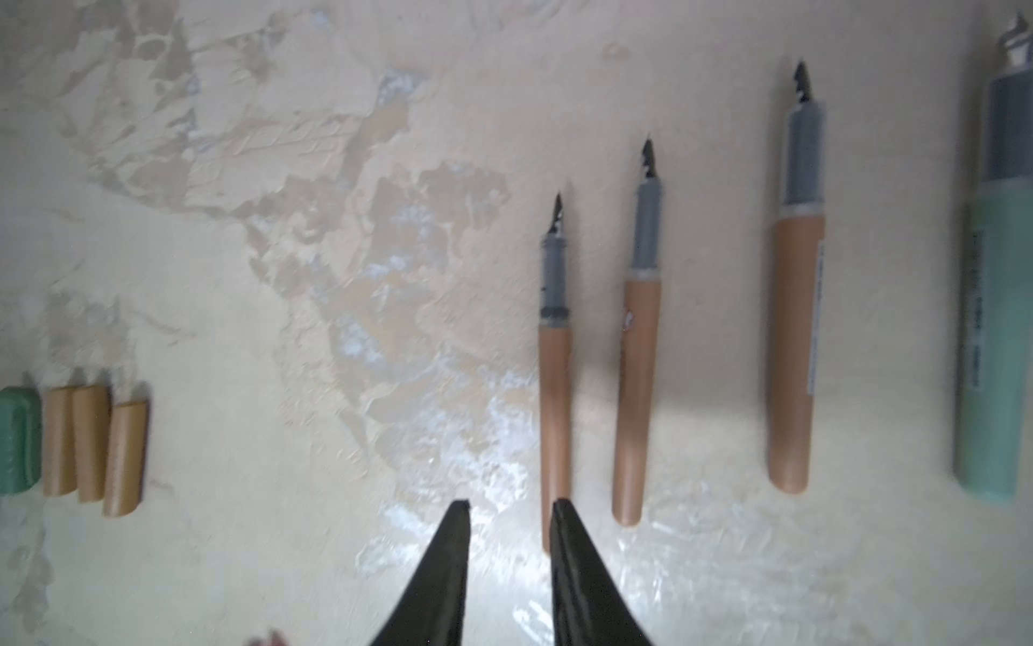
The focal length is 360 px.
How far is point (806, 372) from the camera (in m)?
0.11
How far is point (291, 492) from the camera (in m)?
0.17
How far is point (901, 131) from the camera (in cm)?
10.9
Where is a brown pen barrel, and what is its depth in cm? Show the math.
Pixel: (798, 230)
Edge pixels: (782, 490), (800, 215)
Size in pixels = sqrt((800 - 782)^2 + (490 - 215)^2) = 276 px
Actual size: about 8.1 cm
Depth = focal length * actual size / size in pixels = 360 * 8.1 / 276 = 10.6 cm
